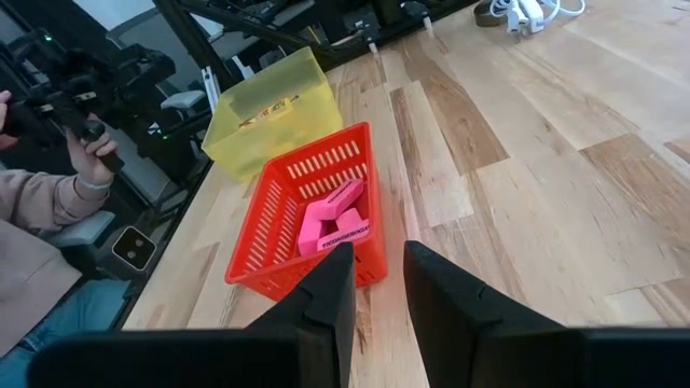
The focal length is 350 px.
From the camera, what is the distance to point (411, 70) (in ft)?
1.74

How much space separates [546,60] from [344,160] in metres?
0.25

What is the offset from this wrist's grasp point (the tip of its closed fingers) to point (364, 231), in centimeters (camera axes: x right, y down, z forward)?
(-0.1, 0.8, 16.5)

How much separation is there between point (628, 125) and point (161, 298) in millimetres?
451

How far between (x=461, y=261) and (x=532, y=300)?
5.1 centimetres

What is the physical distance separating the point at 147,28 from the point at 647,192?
2.04 meters

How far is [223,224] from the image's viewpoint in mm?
421

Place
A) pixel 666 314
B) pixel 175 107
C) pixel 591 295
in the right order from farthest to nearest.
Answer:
pixel 175 107
pixel 591 295
pixel 666 314

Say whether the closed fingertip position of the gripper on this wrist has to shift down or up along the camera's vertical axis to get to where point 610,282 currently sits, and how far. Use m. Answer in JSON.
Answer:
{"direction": "down", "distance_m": 0.028}

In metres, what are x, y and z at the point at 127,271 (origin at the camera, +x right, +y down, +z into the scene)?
(-0.250, 0.082, 0.386)

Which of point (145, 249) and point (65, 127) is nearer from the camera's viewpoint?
point (145, 249)

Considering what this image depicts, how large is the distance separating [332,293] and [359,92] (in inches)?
20.27

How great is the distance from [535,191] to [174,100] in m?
1.59

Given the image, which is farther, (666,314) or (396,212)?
(396,212)

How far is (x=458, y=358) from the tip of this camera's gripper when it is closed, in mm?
45

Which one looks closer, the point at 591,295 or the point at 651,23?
the point at 591,295

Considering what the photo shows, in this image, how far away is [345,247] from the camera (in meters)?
0.10

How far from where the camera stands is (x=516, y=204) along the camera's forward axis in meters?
0.26

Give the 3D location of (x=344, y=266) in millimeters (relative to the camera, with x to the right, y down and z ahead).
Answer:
(-2, 17, 86)

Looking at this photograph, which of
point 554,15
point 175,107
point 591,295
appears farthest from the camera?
point 175,107

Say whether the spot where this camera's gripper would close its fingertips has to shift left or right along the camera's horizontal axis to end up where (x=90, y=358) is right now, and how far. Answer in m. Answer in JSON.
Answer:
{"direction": "left", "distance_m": 0.037}

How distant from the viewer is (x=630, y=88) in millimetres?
296

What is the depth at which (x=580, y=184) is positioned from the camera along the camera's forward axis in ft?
0.80

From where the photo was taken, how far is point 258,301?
29.8 centimetres

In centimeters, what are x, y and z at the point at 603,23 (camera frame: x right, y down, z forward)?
(28.4, -19.8, 39.5)

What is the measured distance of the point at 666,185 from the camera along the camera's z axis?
21.7 cm

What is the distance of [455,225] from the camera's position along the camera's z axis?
266 mm
